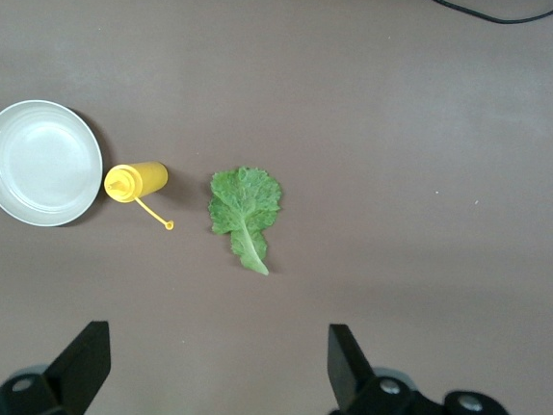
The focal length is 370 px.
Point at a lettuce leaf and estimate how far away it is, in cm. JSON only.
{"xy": [243, 207], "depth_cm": 58.7}
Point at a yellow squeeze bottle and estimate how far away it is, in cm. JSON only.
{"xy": [132, 181], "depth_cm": 46.7}
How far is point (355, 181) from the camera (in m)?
0.59
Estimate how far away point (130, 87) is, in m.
0.58
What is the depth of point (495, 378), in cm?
63.5
